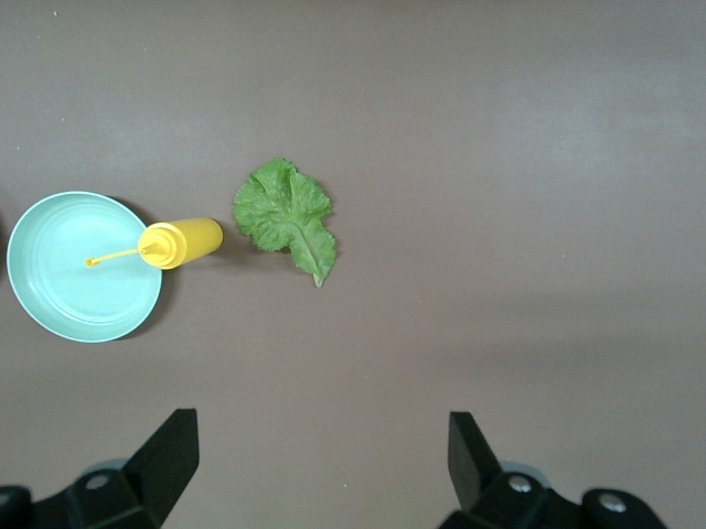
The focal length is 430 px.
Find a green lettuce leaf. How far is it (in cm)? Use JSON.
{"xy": [280, 203], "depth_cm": 54.8}
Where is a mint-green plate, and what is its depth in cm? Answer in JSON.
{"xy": [84, 303], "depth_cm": 57.3}
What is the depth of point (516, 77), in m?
0.534
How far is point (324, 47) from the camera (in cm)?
52.8
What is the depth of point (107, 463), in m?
0.615
